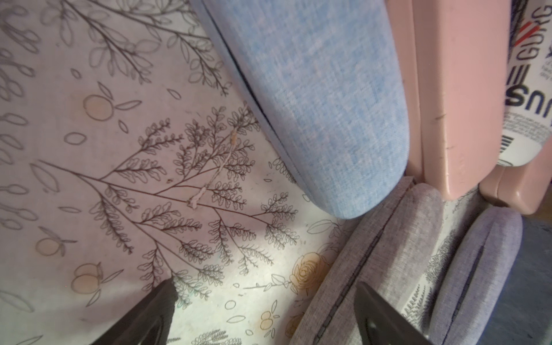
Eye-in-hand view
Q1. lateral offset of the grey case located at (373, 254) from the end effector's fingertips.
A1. 2.4 inches right

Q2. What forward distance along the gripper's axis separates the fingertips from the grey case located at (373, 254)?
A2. About 0.8 inches

